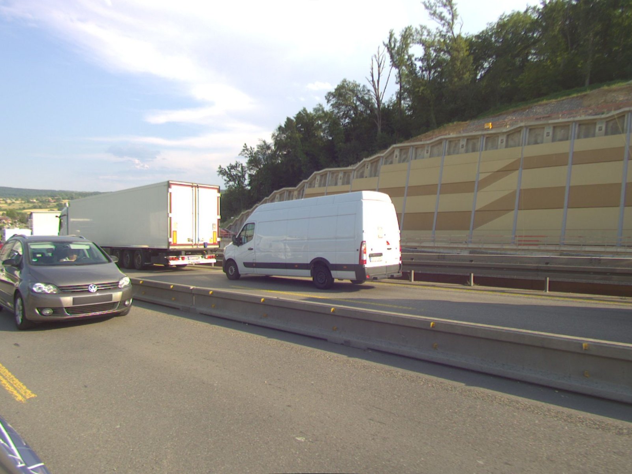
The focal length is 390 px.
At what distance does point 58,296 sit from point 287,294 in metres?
5.28

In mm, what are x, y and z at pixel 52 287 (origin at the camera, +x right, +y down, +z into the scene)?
(-4819, 896, 7216)

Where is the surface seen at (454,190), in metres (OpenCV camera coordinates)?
(18.13, -5.88, 51.82)

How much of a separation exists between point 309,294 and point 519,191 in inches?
1736

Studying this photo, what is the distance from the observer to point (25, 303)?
695 centimetres

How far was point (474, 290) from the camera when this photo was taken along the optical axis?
11097mm

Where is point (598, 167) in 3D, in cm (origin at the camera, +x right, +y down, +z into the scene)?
(3028, -723, 4218)

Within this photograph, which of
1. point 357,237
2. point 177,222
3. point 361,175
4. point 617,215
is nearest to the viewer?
point 357,237

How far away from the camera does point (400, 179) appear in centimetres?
5739

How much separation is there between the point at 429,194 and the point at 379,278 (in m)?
46.1

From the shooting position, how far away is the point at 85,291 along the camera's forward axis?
7383mm

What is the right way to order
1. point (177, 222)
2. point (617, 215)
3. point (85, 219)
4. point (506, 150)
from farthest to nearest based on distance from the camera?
point (506, 150), point (617, 215), point (85, 219), point (177, 222)

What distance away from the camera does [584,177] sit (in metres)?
42.8

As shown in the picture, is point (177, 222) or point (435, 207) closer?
point (177, 222)

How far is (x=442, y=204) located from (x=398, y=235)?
43572 millimetres

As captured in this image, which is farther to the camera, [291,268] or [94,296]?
[291,268]

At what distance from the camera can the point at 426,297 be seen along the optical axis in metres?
9.73

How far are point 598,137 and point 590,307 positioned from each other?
44.3 m

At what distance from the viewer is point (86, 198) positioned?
23.6m

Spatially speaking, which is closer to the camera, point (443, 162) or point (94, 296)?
point (94, 296)

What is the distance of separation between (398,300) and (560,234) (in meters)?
42.2

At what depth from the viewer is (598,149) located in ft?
139

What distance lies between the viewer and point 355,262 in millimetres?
10540
